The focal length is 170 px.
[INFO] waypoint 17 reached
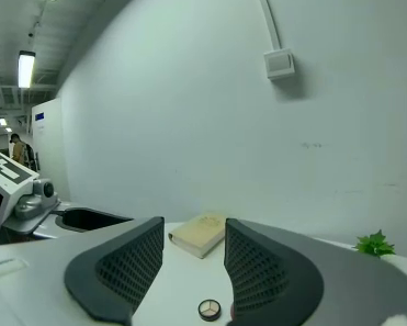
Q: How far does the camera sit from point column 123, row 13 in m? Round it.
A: 0.84
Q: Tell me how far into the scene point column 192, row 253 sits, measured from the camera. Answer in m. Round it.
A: 0.52
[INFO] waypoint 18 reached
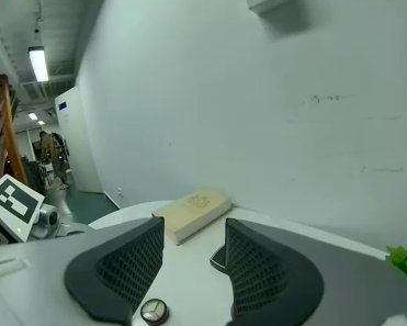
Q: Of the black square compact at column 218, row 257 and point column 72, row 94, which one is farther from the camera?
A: point column 72, row 94
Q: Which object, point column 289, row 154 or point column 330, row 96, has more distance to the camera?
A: point column 289, row 154
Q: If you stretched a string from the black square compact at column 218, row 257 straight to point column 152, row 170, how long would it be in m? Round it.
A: 0.69
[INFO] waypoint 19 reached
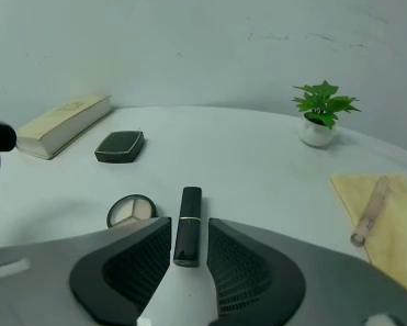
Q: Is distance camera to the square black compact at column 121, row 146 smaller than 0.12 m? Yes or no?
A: no
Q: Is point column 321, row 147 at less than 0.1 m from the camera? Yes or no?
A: no
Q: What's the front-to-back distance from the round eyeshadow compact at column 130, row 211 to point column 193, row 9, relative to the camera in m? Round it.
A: 0.10
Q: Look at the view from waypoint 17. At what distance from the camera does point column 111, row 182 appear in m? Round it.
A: 1.26
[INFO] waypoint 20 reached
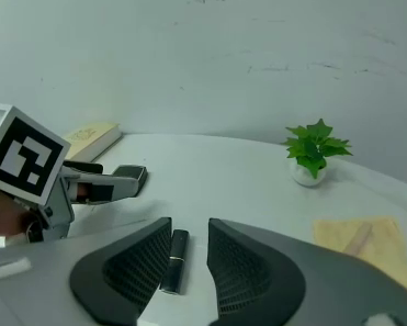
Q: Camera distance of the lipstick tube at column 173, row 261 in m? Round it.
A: 0.17
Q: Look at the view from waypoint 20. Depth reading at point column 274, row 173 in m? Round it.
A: 0.30
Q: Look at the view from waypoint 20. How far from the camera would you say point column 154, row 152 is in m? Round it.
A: 0.38
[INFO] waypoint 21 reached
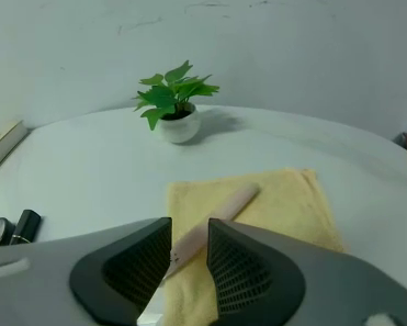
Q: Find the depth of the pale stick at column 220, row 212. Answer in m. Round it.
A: 0.15
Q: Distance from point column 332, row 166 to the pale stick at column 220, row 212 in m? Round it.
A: 0.15
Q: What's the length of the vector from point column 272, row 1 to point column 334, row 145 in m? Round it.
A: 0.30
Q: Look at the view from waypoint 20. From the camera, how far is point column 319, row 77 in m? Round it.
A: 0.31
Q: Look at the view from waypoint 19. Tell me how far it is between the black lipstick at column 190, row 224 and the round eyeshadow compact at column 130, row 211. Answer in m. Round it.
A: 0.06
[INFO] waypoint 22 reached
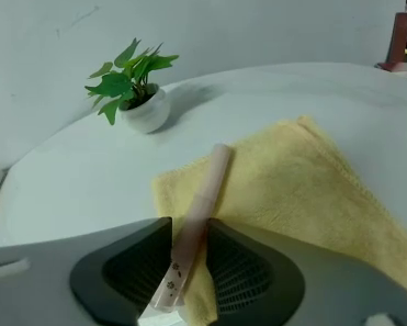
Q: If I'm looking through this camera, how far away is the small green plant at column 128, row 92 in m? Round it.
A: 0.14
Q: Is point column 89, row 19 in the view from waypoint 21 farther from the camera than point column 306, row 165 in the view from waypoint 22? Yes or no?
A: yes
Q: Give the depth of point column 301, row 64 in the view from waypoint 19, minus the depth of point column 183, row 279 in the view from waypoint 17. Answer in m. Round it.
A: -0.11
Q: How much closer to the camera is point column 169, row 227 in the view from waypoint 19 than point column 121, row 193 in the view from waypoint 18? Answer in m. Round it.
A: 1.60
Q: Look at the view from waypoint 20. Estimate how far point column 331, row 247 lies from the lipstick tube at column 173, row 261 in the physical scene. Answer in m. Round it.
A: 0.20
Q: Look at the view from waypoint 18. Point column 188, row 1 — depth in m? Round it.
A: 0.39
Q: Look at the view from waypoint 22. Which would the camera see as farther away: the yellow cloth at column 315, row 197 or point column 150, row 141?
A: point column 150, row 141
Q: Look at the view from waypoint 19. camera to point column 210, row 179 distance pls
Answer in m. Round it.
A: 0.21
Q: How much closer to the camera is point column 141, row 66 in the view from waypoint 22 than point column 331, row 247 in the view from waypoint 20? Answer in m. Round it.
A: 0.05
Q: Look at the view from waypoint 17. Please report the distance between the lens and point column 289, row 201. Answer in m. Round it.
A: 0.55
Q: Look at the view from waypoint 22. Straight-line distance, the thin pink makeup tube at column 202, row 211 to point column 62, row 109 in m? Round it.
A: 0.36
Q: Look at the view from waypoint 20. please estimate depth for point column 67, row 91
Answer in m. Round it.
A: 0.40
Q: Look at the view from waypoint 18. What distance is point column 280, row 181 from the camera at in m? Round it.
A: 0.42
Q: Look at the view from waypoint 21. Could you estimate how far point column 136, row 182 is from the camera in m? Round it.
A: 0.19
